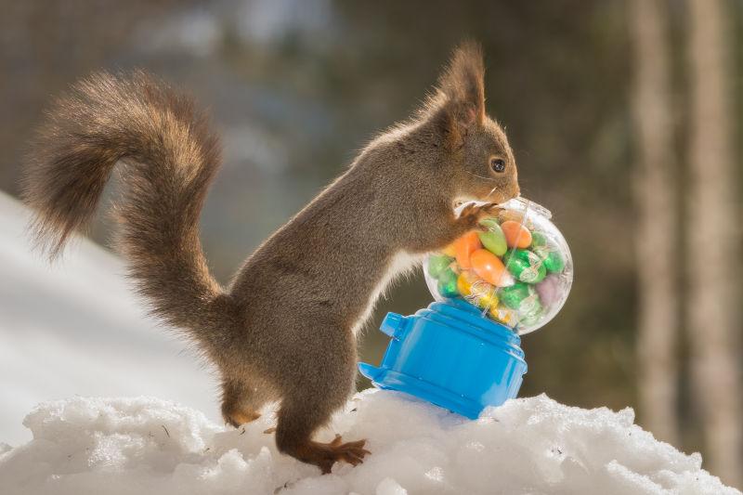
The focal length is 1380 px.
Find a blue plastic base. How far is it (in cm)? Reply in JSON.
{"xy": [449, 358], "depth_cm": 58.3}
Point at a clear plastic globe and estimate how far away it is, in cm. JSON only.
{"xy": [507, 267], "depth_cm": 60.7}
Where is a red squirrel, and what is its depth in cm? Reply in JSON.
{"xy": [298, 258], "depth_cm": 58.1}
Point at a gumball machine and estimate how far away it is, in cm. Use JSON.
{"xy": [479, 313], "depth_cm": 60.2}
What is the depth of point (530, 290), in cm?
61.4
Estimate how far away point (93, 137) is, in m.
0.559
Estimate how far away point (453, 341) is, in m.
0.586
